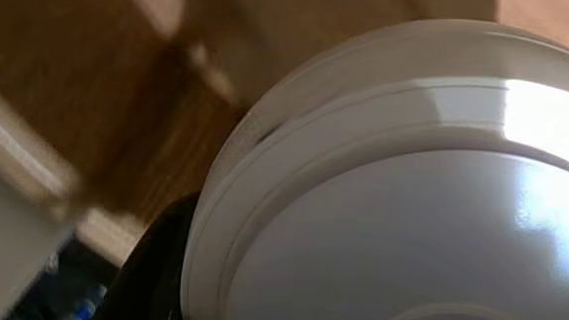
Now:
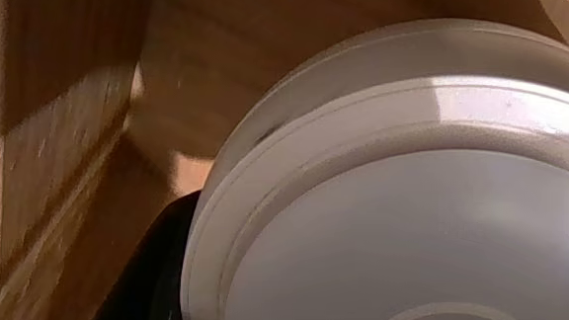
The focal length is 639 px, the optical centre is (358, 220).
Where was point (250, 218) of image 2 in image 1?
moved
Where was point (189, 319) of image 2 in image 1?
on the gripper
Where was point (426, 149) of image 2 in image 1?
moved
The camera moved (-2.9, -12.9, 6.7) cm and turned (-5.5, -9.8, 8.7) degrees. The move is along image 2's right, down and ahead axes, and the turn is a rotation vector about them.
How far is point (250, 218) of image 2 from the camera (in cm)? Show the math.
Same point in image 1: it moved, so can't triangulate
Depth by eye ≈ 7.8 cm
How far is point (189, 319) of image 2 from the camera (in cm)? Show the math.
Same point in image 1: it moves with the camera, so can't triangulate
Depth by eye ≈ 8.7 cm
